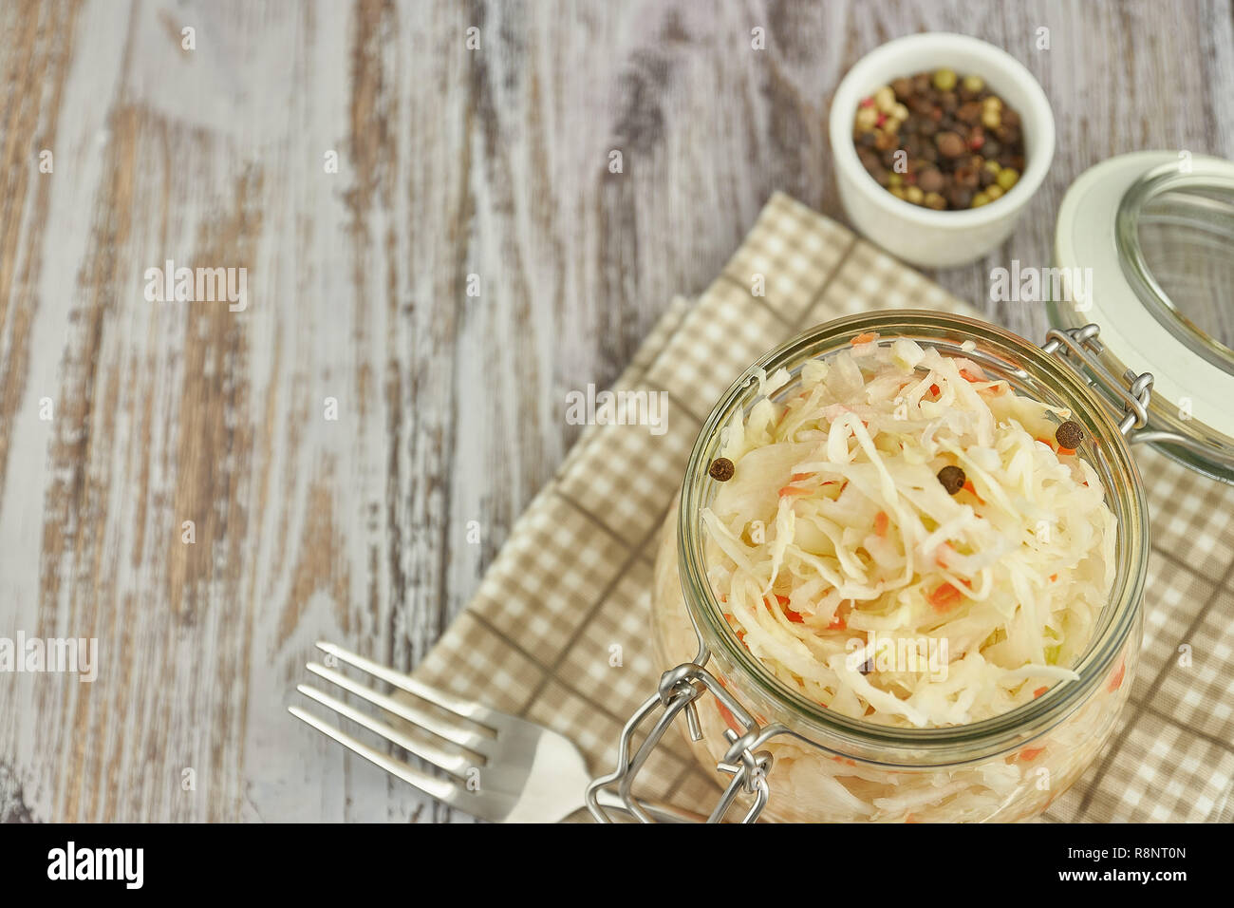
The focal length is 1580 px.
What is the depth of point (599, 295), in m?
0.488
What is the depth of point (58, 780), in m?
0.451
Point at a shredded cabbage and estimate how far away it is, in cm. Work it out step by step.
Position in the image: (909, 542)
Edges: (724, 443), (1091, 635)
Apparent size = √((1091 − 724)² + (635 − 443)²) = 414 px
Real size ≈ 8.4 cm
Depth = focal length × real size / apparent size = 1580 × 8.4 / 414 = 32.1 cm
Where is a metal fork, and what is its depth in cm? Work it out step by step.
Position in the image: (476, 754)
Edges: (299, 687), (699, 821)
Apparent size = √((699 − 299)² + (821 − 687)²) = 422 px
Real size ≈ 11.0 cm
Depth = focal length × real size / apparent size = 1580 × 11.0 / 422 = 41.2 cm
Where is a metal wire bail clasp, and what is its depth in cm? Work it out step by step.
Position in the image: (677, 703)
Edges: (588, 787), (773, 732)
Apparent size = √((773 − 588)² + (787 − 732)²) = 193 px
Real size ≈ 4.1 cm
Depth = focal length × real size / apparent size = 1580 × 4.1 / 193 = 33.6 cm
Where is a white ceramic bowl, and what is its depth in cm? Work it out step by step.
Position in the image: (918, 220)
Edges: (916, 262), (962, 35)
Apparent size = √((962 − 916)² + (262 − 35)²) = 232 px
Real size ≈ 6.7 cm
Depth = focal length × real size / apparent size = 1580 × 6.7 / 232 = 45.6 cm
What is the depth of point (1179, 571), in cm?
41.6
